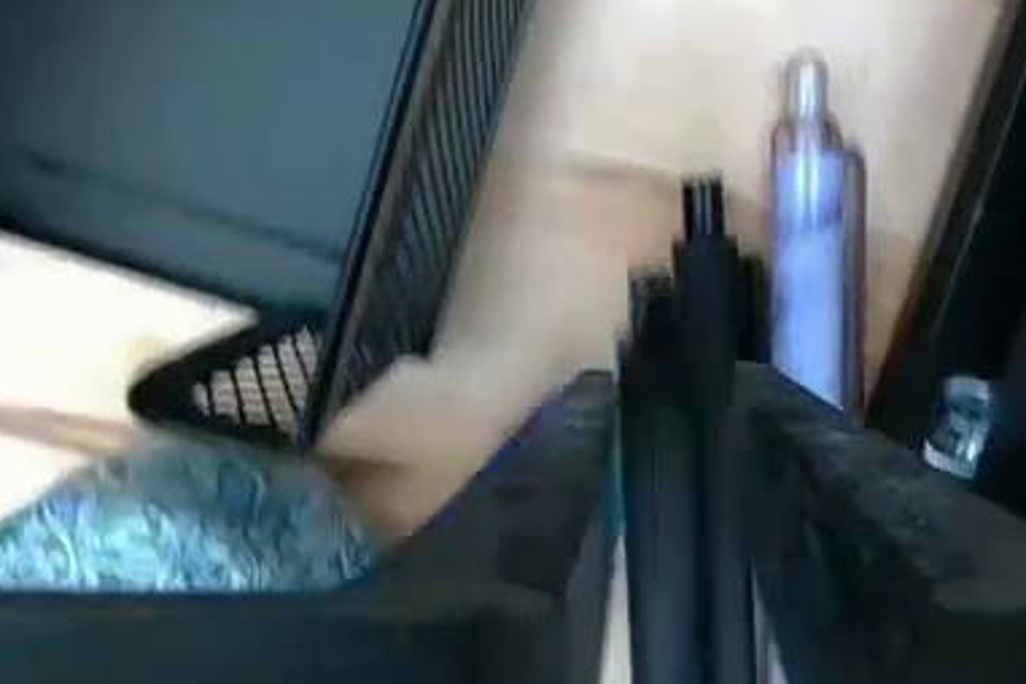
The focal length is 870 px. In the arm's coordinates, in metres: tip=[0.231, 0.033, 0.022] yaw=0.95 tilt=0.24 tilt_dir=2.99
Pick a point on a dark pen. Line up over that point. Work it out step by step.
Dark pen: at (696, 343)
Spot straight below the gripper: (675, 348)
Error right in the picture ≈ 0.003 m
Error up in the picture ≈ 0.001 m
Picture right, in the arm's axes = (cos(yaw), sin(yaw)) = (cos(0.95), sin(0.95)) = (0.582, 0.813)
Picture up, in the arm's axes = (-sin(yaw), cos(yaw)) = (-0.813, 0.582)
Move = error right × picture right + error up × picture up = 0.003 × (0.582, 0.813) + 0.001 × (-0.813, 0.582) = (0.001, 0.003) m
Target = tip + move = (0.231, 0.033) + (0.001, 0.003) = (0.232, 0.036) m
Distance to move = √(0.001² + 0.003²) = 0.003 m
Lined up before moving (within 0.02 m)? 0.003 < 0.02, so yes
